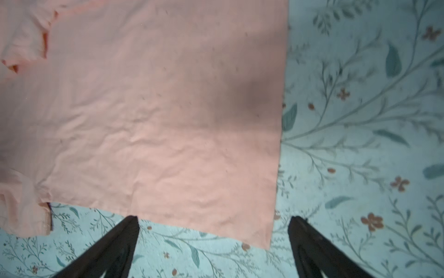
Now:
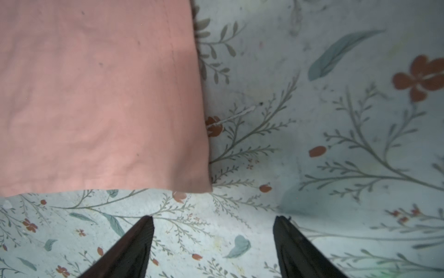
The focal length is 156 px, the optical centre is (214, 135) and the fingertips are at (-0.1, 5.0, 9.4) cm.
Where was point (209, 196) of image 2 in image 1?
[264, 251]
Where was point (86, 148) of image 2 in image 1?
[200, 205]
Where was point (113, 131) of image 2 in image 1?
[220, 202]
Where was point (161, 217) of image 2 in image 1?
[230, 257]
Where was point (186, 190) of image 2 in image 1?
[251, 244]
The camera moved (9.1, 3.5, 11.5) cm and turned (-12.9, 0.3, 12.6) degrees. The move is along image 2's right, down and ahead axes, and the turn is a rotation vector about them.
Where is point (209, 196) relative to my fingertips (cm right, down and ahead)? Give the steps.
Match in image 1: (264, 251)
Lens distortion: small
Without the rotation = (264, 251) rotated by (12.9, -0.3, -12.6) degrees = (275, 192)
Disparity in x = 275 - 209 = 66 px
Pixels from centre = 275 - 214 = 61 px
Depth = (focal length × move right - pixels from centre × move ahead) / disparity = (156 × 9.1 - 61 × 11.5) / 66 = (1419.6 - 701.5) / 66 = 718.1 / 66 = 10.9 cm
Right of the camera ≈ -0.3 cm
Down from the camera ≈ 4.0 cm
Offset = (right, down, depth) - fingertips = (-0.3, 4.0, 10.9) - (-0.1, 5.0, 9.4) = (-0.2, -1.0, 1.5) cm
Between the fingers? no
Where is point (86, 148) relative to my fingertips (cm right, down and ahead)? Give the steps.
Match in image 1: (200, 205)
Lens distortion: small
Without the rotation = (200, 205) rotated by (12.9, -0.3, -12.6) degrees = (211, 168)
Disparity in x = 211 - 86 = 125 px
Pixels from centre = 211 - 214 = -3 px
Depth = (focal length × move right - pixels from centre × move ahead) / disparity = (156 × 9.1 - (-3) × 11.5) / 125 = (1419.6 - (-34.5)) / 125 = 1454.1 / 125 = 11.6 cm
Right of the camera = (x - centre x) × depth / focal length = (86 - 214) × 11.6 / 156 = -9.5 cm
Down from the camera = (y - centre y) × depth / focal length = (148 - 135) × 11.6 / 156 = 1.0 cm
Offset = (right, down, depth) - fingertips = (-9.5, 1.0, 11.6) - (-0.1, 5.0, 9.4) = (-9.4, -4.0, 2.2) cm
Between the fingers? no
